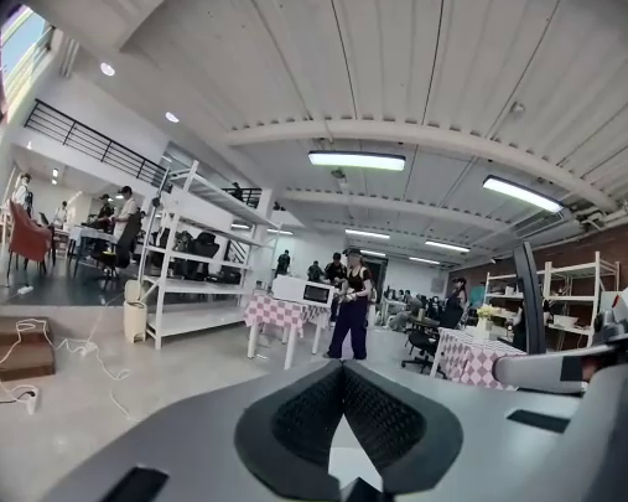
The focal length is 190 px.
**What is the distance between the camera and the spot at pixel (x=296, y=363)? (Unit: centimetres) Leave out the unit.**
200.0

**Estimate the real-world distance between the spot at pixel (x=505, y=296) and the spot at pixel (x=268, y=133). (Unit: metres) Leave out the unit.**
5.057

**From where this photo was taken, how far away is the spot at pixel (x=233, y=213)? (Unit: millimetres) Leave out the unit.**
3209

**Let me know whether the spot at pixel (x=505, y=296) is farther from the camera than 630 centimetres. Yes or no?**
no

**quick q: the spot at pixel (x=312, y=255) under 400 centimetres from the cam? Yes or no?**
no

